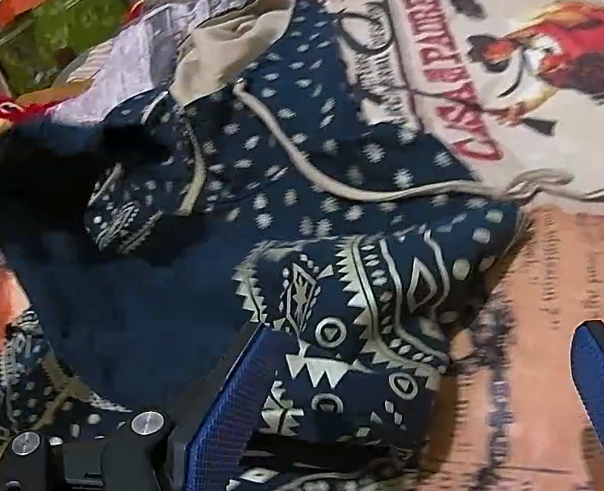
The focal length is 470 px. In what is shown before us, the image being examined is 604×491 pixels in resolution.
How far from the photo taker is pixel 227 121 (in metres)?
0.37

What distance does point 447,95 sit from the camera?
35.1 cm

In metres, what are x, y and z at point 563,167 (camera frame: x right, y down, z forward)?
(0.181, -0.053, 0.286)

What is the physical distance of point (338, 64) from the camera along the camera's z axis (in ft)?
1.16

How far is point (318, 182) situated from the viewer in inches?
12.00

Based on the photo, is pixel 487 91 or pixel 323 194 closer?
pixel 323 194

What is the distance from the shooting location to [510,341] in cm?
19.5

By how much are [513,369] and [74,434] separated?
0.863 feet

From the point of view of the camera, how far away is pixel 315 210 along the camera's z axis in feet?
0.98

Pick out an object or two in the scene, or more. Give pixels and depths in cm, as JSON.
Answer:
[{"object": "bed", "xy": [550, 410], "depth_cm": 16.8}, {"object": "printed blanket", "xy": [494, 83], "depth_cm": 35.3}, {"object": "patterned navy garment", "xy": [296, 296], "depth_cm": 21.3}]

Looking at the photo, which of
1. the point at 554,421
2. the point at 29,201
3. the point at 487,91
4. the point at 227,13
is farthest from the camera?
the point at 227,13

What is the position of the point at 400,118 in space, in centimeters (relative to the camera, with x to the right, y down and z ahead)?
(7.1, -9.3, 33.0)

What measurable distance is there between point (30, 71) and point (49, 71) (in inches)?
5.06

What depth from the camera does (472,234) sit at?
205 mm

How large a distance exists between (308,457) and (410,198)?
0.16 meters

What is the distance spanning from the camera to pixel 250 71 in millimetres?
377

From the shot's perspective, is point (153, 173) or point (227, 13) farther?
point (227, 13)

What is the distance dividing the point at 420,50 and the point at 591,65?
157 millimetres
